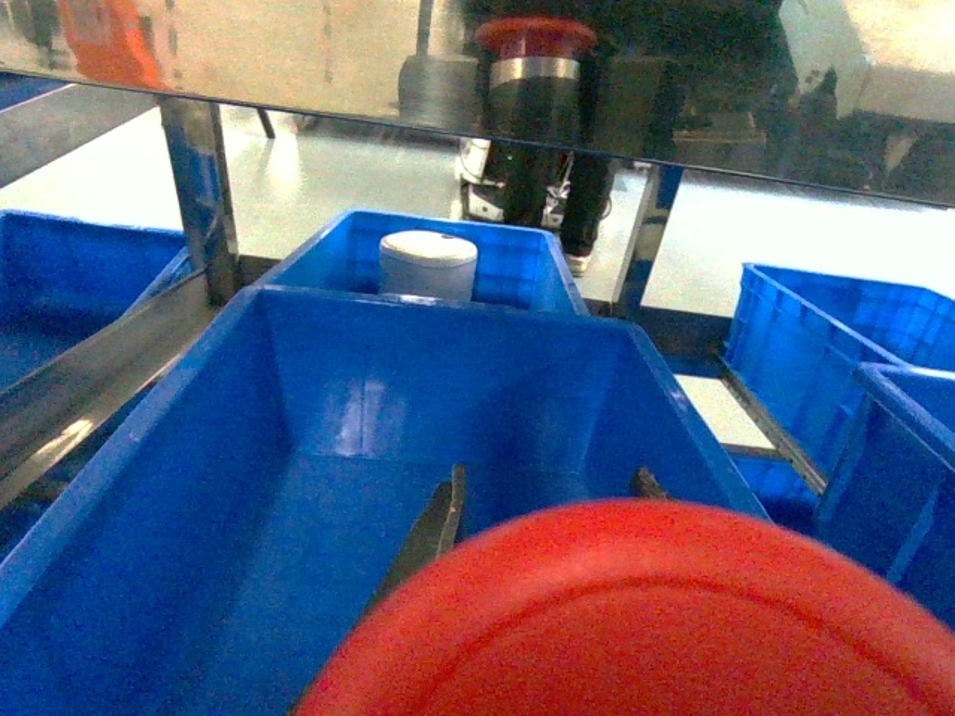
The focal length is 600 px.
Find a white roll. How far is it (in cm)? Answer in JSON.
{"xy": [429, 267], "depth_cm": 83.4}
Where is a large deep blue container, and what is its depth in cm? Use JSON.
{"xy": [375, 375], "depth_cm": 56.1}
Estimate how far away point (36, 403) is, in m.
0.58
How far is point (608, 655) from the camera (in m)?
0.07
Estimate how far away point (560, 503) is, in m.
0.57
